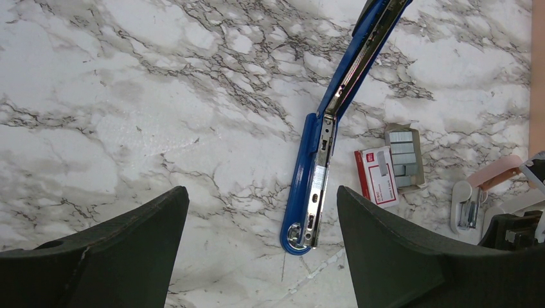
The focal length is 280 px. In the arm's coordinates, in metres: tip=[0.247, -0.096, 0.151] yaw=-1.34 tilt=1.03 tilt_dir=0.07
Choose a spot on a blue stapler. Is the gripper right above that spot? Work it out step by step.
Blue stapler: at (305, 240)
Where the gripper would land: (230, 194)
Offset right in the image ≈ 0.072 m
Offset up in the image ≈ -0.045 m
Image right, in the arm's axes = (cos(yaw), sin(yaw)) = (cos(-1.34), sin(-1.34)) = (0.229, -0.973)
Image up, in the arm's axes = (-sin(yaw), cos(yaw)) = (0.973, 0.229)
Move = offset right × image right + offset up × image up = 0.072 × (0.229, -0.973) + (-0.045) × (0.973, 0.229) = (-0.027, -0.080) m
New position = tip + move = (0.247, -0.096) + (-0.027, -0.080) = (0.220, -0.176) m
Length of the move = √((-0.027)² + (-0.080)²) = 0.084 m
Lined up (within 0.02 m)? 0.084 ≥ 0.02, so no
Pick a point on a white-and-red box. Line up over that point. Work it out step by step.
White-and-red box: at (373, 160)
Where the gripper would land: (230, 194)
Offset right in the image ≈ 0.157 m
Offset up in the image ≈ 0.038 m
Image right, in the arm's axes = (cos(yaw), sin(yaw)) = (cos(-1.34), sin(-1.34)) = (0.229, -0.973)
Image up, in the arm's axes = (-sin(yaw), cos(yaw)) = (0.973, 0.229)
Move = offset right × image right + offset up × image up = 0.157 × (0.229, -0.973) + 0.038 × (0.973, 0.229) = (0.073, -0.144) m
New position = tip + move = (0.247, -0.096) + (0.073, -0.144) = (0.320, -0.240) m
Length of the move = √(0.073² + (-0.144)²) = 0.161 m
Lined up already (within 0.02 m)? 0.161 ≥ 0.02, so no
